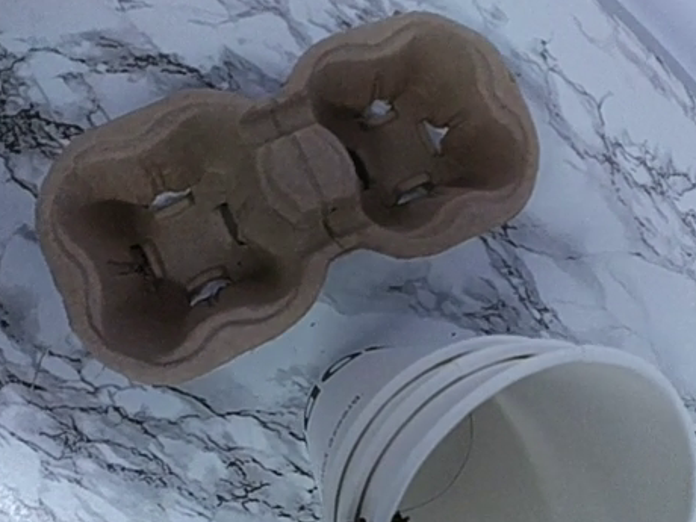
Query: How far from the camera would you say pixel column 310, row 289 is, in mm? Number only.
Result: 196
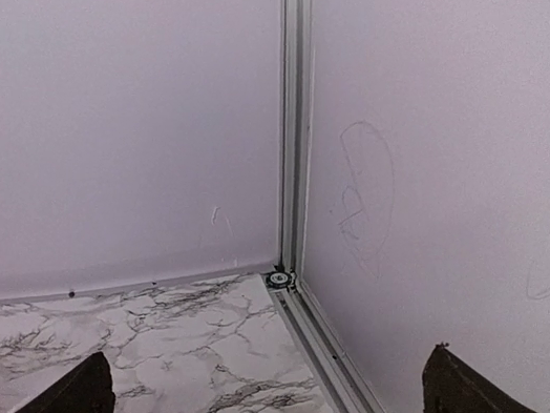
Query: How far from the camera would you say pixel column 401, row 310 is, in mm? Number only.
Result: 323
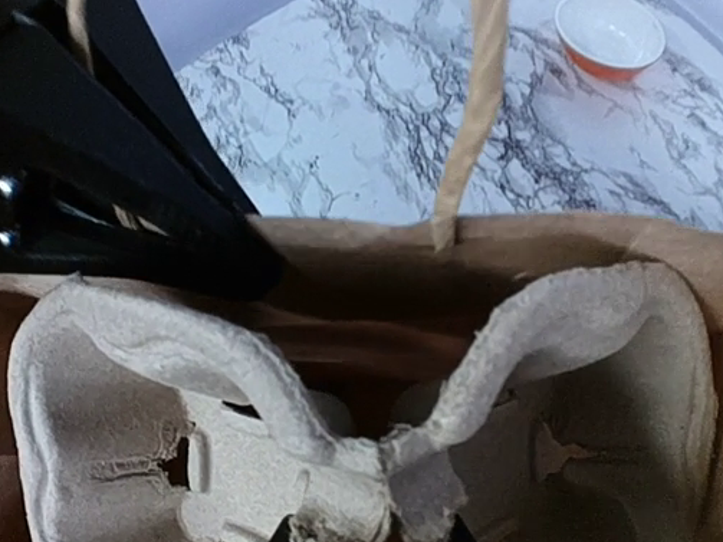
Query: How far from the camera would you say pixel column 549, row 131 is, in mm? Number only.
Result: 451
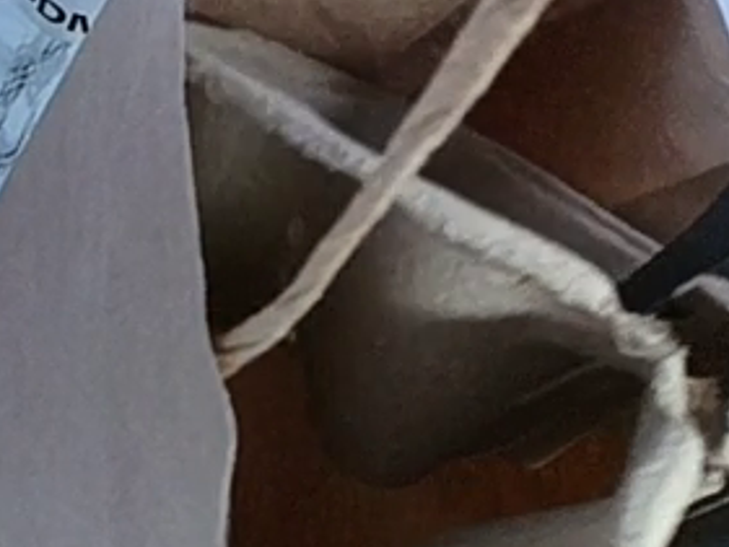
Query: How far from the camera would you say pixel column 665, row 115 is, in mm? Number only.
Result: 195
